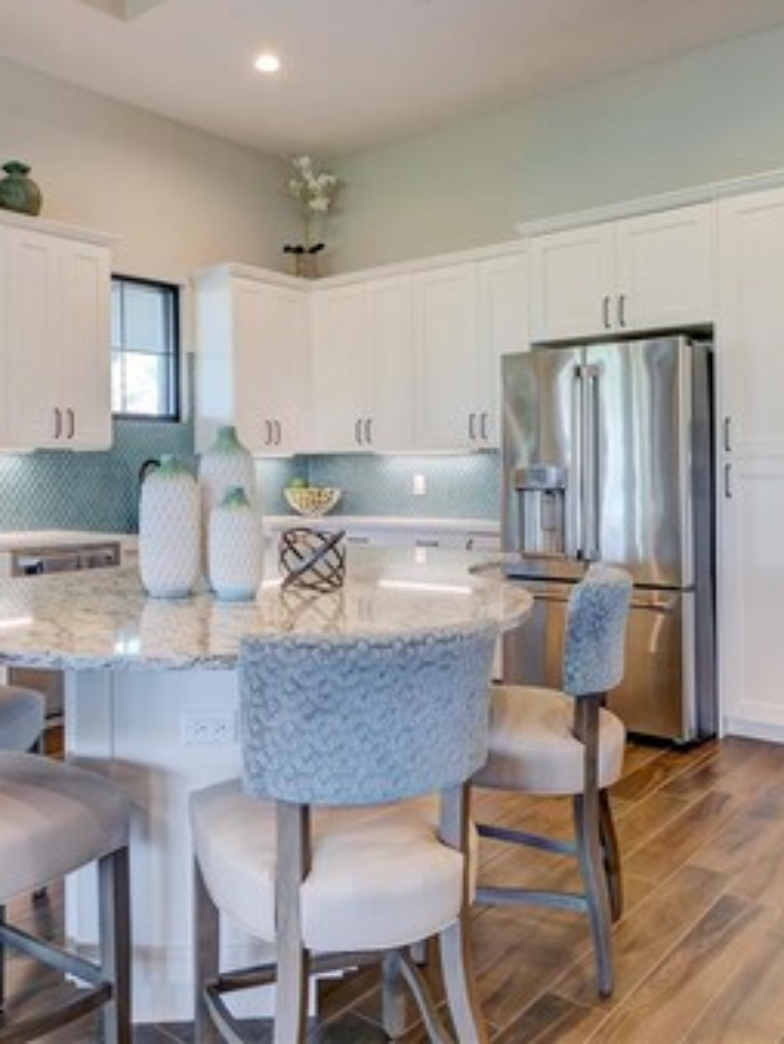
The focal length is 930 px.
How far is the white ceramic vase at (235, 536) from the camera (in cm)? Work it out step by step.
Opposite edges: (234, 486), (233, 602)
True size ≈ 26.4 cm
Size in the image = √((234 - 233)² + (602 - 486)²) = 116 px
Depth = focal length × true size / size in the image = 930 × 26.4 / 116 = 211.7 cm
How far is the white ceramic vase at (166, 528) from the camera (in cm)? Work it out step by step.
Opposite edges: (171, 459), (169, 598)
True size ≈ 32.3 cm
Size in the image = √((171 - 169)² + (598 - 459)²) = 139 px
Depth = focal length × true size / size in the image = 930 × 32.3 / 139 = 216.1 cm
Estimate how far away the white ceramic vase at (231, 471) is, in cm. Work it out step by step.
Opposite edges: (223, 425), (222, 504)
True size ≈ 19.1 cm
Size in the image = √((223 - 222)² + (504 - 425)²) = 79 px
Depth = focal length × true size / size in the image = 930 × 19.1 / 79 = 224.8 cm
